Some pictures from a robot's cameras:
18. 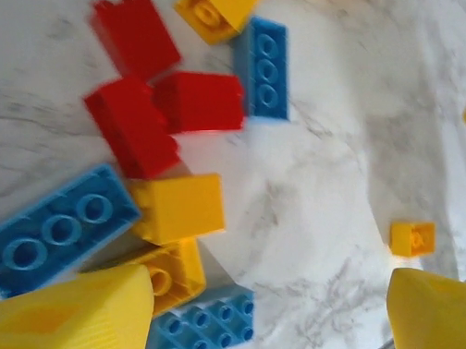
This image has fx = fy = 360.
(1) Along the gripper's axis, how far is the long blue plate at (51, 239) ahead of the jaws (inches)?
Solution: 2.0 in
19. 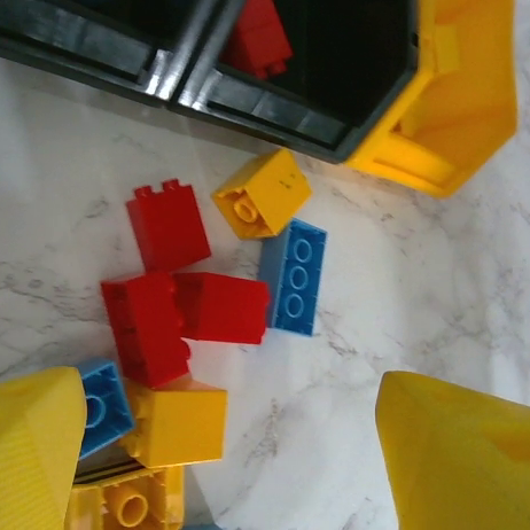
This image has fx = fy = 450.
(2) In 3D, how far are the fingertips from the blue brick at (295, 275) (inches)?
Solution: 6.8 in
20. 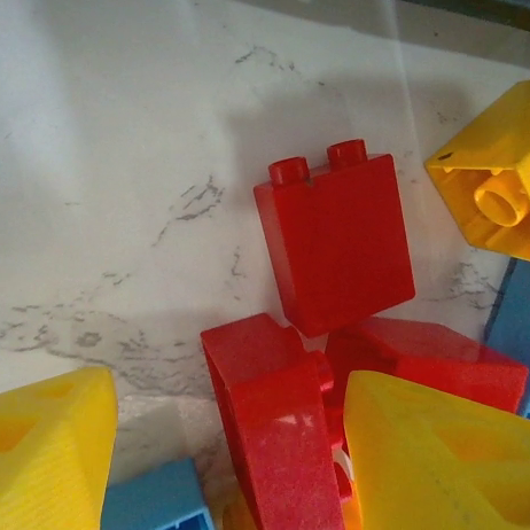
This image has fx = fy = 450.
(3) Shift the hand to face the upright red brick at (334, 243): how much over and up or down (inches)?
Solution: 1.0 in right; 0.9 in up
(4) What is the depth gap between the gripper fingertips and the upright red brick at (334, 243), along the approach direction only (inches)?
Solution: 1.0 in
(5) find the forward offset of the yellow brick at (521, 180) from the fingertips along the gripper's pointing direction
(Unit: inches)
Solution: 1.1 in
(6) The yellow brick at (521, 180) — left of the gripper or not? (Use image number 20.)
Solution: No
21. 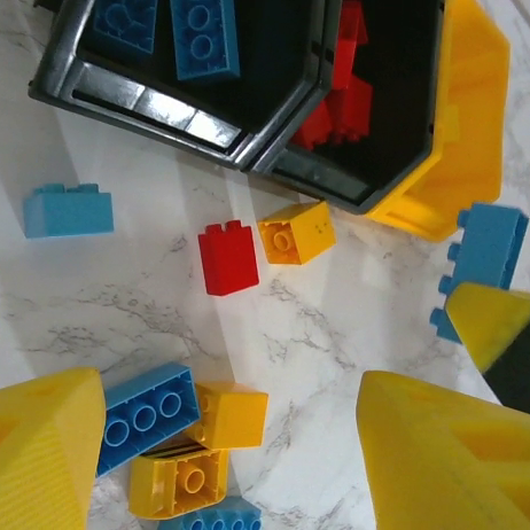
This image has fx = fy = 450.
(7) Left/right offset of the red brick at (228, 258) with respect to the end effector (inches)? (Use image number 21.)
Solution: 0.1 in left
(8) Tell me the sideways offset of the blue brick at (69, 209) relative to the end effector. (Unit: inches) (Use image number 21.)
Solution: 2.8 in left
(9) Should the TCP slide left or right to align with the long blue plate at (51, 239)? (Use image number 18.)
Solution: Left
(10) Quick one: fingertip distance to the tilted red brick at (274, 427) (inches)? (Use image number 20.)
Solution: 0.5 in
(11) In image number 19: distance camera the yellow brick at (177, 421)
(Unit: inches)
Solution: 7.7 in
